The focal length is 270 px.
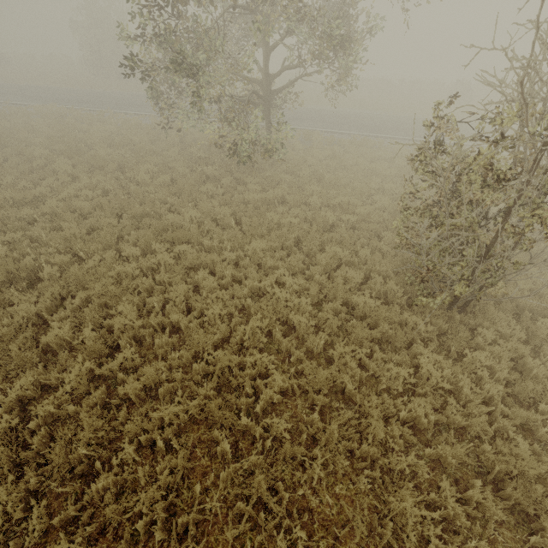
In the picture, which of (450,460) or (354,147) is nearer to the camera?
(450,460)

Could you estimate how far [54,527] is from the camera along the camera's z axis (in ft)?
11.7

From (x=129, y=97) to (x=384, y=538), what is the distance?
29920 millimetres

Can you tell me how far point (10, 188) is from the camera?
9.78 m

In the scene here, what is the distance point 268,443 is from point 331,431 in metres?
0.99

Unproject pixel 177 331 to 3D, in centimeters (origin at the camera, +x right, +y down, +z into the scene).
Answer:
(-210, 126, 597)

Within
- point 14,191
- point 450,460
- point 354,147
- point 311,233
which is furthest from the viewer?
point 354,147

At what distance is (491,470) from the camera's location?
425 centimetres

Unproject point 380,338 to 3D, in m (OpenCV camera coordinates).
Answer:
(2.37, 1.43, 6.08)

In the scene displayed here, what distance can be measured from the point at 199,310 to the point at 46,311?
10.7ft

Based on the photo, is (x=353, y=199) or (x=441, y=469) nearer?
(x=441, y=469)

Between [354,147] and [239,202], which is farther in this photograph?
[354,147]

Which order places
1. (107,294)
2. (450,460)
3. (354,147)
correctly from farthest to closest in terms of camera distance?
1. (354,147)
2. (107,294)
3. (450,460)

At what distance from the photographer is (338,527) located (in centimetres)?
370

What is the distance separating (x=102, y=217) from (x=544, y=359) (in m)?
11.6

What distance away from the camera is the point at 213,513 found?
3.75 meters

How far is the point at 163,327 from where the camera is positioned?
604 cm

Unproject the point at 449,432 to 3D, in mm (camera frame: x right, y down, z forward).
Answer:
(2961, 2686, 4633)

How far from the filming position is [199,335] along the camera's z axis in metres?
5.48

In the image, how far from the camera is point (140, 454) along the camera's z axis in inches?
165

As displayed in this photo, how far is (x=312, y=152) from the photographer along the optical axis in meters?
14.9
